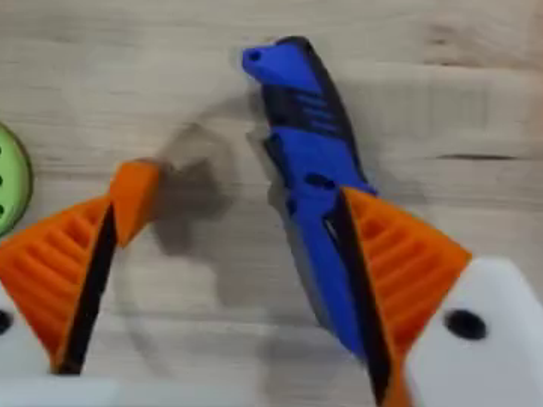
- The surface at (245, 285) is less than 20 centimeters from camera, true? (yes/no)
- No
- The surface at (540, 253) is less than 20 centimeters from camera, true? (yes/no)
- No
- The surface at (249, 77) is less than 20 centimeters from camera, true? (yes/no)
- No
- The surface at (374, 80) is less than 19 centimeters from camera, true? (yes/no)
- No
